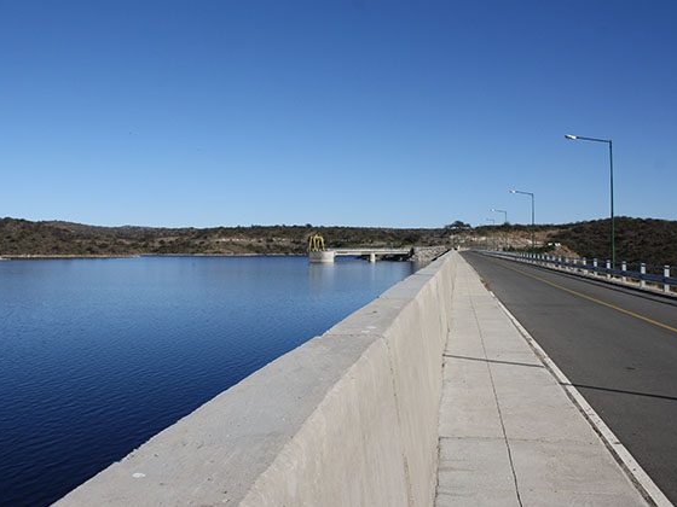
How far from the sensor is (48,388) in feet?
62.4

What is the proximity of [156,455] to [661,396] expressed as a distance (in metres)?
8.72

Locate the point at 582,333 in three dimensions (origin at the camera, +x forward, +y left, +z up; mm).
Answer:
(15947, -5472, -1811)

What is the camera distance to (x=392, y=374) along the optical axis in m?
4.70

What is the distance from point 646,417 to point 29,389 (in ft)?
53.1

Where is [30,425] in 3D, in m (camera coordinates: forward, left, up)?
(15.41, 6.94, -3.89)

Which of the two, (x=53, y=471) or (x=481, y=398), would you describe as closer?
(x=481, y=398)

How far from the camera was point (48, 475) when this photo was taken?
12506 mm

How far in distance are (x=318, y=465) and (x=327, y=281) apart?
71.6m

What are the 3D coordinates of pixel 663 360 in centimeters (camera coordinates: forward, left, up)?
(1236, -562, -186)

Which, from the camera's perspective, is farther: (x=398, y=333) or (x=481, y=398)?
(x=481, y=398)

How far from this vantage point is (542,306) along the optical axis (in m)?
23.1

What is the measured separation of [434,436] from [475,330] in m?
9.76

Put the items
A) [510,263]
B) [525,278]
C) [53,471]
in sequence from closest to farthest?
1. [53,471]
2. [525,278]
3. [510,263]

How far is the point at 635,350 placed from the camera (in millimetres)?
13434

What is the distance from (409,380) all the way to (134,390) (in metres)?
14.4

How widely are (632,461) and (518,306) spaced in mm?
16495

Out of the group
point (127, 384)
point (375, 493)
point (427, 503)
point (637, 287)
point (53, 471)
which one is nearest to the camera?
point (375, 493)

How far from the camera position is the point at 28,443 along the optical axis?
14081 millimetres

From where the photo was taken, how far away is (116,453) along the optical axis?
13381 millimetres

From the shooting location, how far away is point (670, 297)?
89.6 ft

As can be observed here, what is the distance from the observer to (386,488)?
3.74m

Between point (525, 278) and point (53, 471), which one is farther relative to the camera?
point (525, 278)
